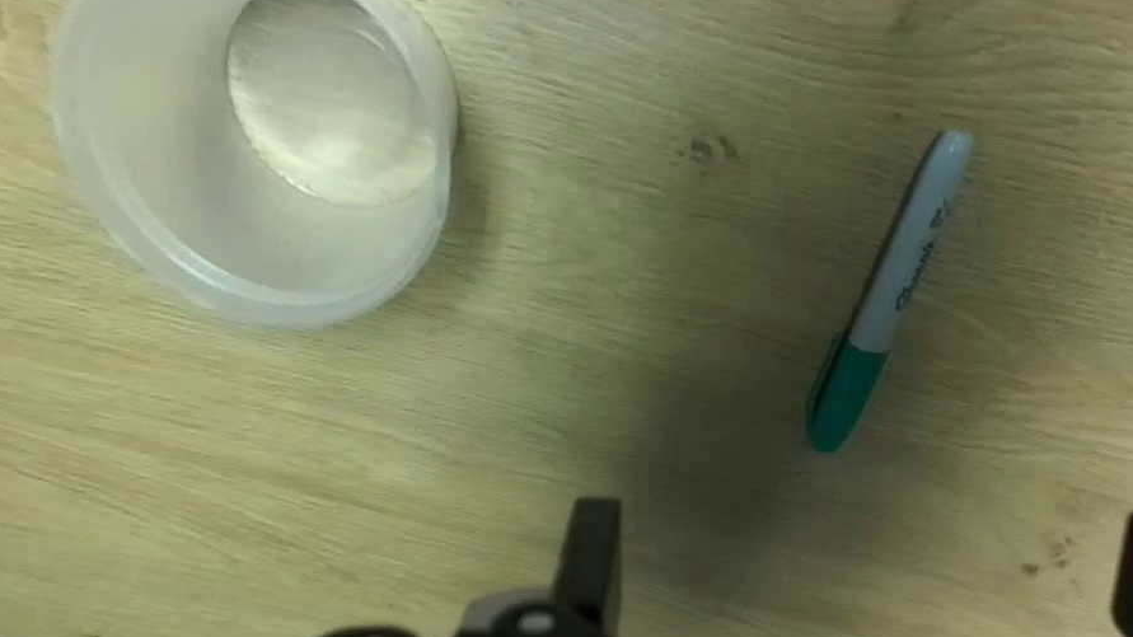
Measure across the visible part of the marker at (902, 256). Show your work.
True span ≈ 13.9 cm
Edges: (815, 449), (959, 131)
Span in the image = √((959 - 815)² + (449 - 131)²) = 349 px
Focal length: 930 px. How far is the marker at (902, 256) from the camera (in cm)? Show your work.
Depth = focal length · true span / span in the image = 930 · 13.9 / 349 = 37.0 cm
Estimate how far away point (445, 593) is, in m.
0.473
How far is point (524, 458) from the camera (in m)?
0.430
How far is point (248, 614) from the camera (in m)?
0.485
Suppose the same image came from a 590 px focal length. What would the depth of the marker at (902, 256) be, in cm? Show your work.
Depth = focal length · true span / span in the image = 590 · 13.9 / 349 = 23.5 cm
